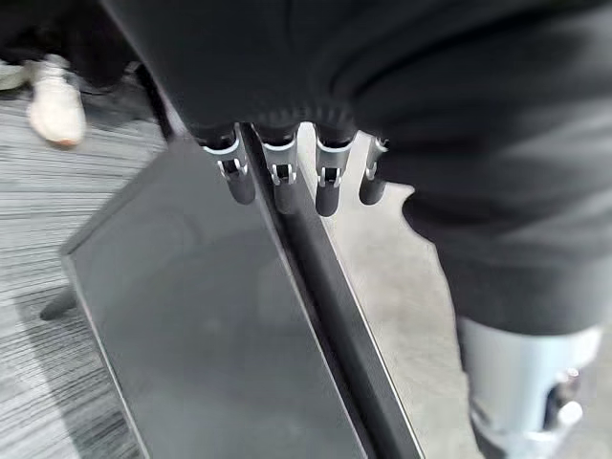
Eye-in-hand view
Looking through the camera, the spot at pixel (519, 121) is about 4.4 centimeters away.
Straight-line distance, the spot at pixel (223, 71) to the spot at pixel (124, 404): 49.0 centimeters.
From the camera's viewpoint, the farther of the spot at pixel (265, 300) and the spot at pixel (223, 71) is the spot at pixel (265, 300).
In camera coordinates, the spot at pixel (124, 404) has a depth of 41.0 centimeters.
